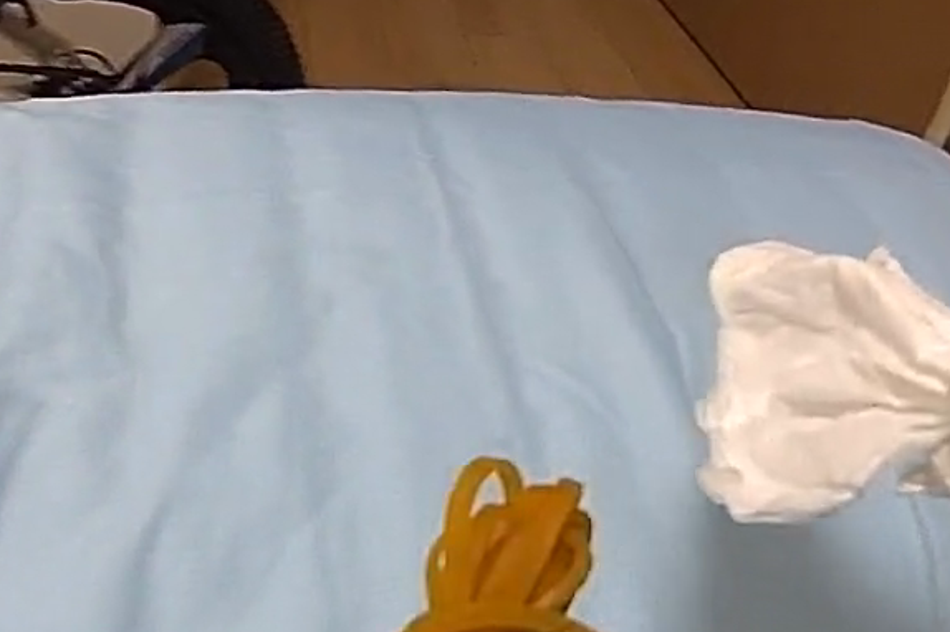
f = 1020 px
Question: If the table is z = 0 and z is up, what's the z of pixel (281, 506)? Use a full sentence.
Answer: Measured up from the table, pixel (281, 506) is at 0.0 centimeters.

